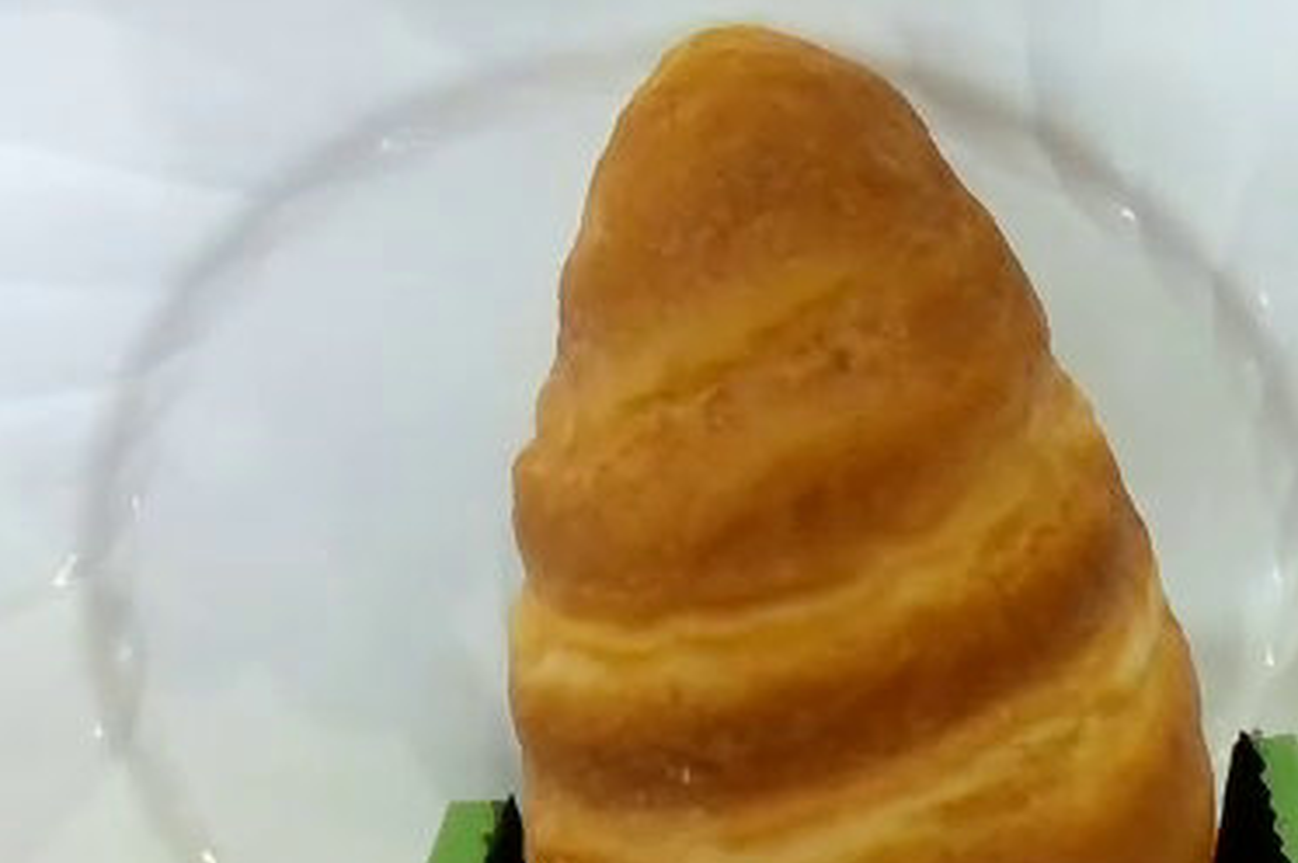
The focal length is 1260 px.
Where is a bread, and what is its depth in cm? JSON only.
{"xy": [843, 610], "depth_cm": 9.9}
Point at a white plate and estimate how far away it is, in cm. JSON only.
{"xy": [78, 478], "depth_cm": 12.1}
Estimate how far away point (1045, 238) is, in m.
0.12
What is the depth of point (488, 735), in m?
0.14
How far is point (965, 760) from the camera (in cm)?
10.0
